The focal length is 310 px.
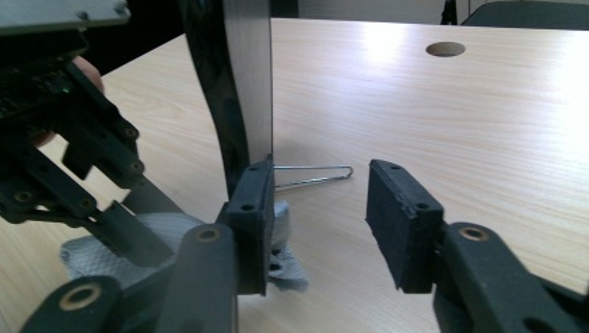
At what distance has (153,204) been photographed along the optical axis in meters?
0.165

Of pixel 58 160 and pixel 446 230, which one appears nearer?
pixel 446 230

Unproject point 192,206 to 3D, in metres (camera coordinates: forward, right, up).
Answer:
(0.280, -0.094, -0.037)

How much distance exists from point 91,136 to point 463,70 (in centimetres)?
38.7

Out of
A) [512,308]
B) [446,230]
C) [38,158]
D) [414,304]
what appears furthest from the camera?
[414,304]

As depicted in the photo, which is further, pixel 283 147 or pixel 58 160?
pixel 58 160

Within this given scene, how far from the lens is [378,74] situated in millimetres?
393

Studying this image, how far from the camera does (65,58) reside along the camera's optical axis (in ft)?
0.449

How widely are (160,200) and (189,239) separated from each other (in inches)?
4.50

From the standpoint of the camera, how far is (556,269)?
0.184m

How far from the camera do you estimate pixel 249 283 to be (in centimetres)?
7.6

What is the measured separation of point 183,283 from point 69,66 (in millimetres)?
163

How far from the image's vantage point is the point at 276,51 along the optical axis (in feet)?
1.681

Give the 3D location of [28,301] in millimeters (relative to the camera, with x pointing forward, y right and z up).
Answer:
(236, -207, -105)

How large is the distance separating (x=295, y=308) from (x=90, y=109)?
0.552 ft

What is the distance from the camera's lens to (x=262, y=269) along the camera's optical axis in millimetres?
75

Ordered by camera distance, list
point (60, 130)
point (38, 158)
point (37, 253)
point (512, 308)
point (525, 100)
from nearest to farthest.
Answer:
point (512, 308) → point (38, 158) → point (60, 130) → point (37, 253) → point (525, 100)

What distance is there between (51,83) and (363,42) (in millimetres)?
426

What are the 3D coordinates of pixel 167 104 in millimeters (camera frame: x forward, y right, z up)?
(441, -185, 91)

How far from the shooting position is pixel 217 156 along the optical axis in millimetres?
328

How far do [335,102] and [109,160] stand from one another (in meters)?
0.260

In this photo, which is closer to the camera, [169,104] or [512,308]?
[512,308]

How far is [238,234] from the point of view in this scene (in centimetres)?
7.3
